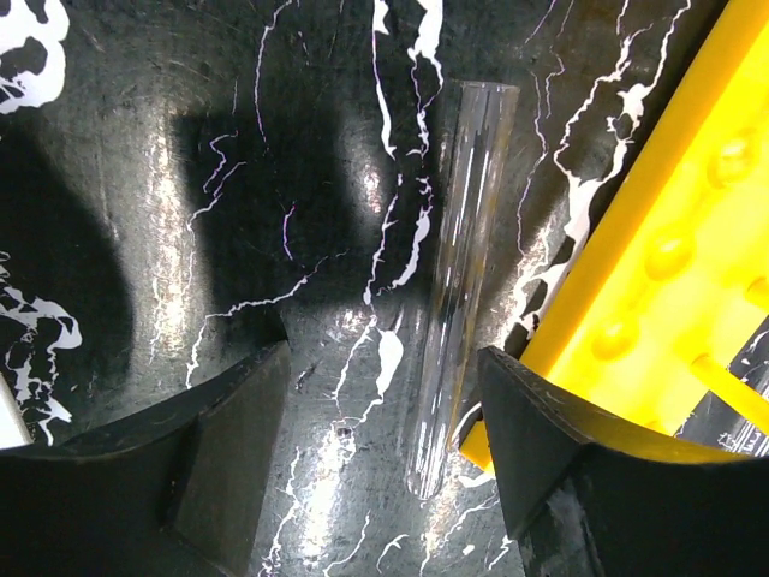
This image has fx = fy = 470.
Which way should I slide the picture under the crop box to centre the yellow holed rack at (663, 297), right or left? Left
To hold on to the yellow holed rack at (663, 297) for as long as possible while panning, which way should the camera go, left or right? Right
